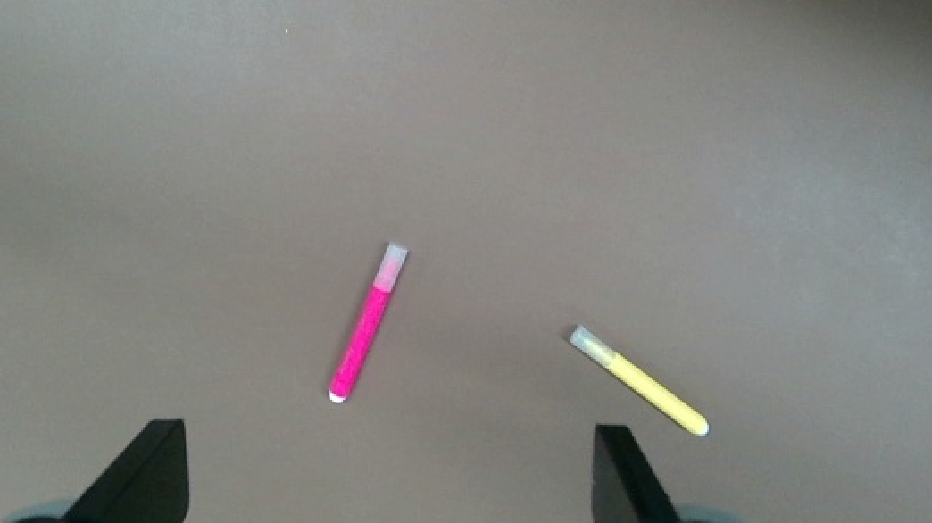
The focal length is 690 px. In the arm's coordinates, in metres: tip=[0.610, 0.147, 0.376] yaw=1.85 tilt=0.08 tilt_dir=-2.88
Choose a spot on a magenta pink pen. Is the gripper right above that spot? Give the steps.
Magenta pink pen: pixel (377, 298)
Spot straight below the gripper: (424, 247)
Error right in the picture ≈ -0.037 m
Error up in the picture ≈ -0.039 m
Picture right, in the arm's axes = (cos(yaw), sin(yaw)) = (cos(1.85), sin(1.85)) = (-0.276, 0.961)
Picture up, in the arm's axes = (-sin(yaw), cos(yaw)) = (-0.961, -0.276)
Move = error right × picture right + error up × picture up = -0.037 × (-0.276, 0.961) + (-0.039) × (-0.961, -0.276) = (0.048, -0.025) m
New position = tip + move = (0.610, 0.147) + (0.048, -0.025) = (0.658, 0.122) m
Length of the move = √(0.048² + (-0.025)²) = 0.054 m
Lined up (within 0.02 m)? 0.054 ≥ 0.02, so no
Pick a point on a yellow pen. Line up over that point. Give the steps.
Yellow pen: pixel (584, 340)
Spot straight below the gripper: (424, 247)
Error right in the picture ≈ 0.126 m
Error up in the picture ≈ -0.075 m
Picture right, in the arm's axes = (cos(yaw), sin(yaw)) = (cos(1.85), sin(1.85)) = (-0.276, 0.961)
Picture up, in the arm's axes = (-sin(yaw), cos(yaw)) = (-0.961, -0.276)
Move = error right × picture right + error up × picture up = 0.126 × (-0.276, 0.961) + (-0.075) × (-0.961, -0.276) = (0.037, 0.142) m
New position = tip + move = (0.610, 0.147) + (0.037, 0.142) = (0.647, 0.289) m
Length of the move = √(0.037² + 0.142²) = 0.147 m
Lined up to begin with (within 0.02 m)? 0.147 ≥ 0.02, so no
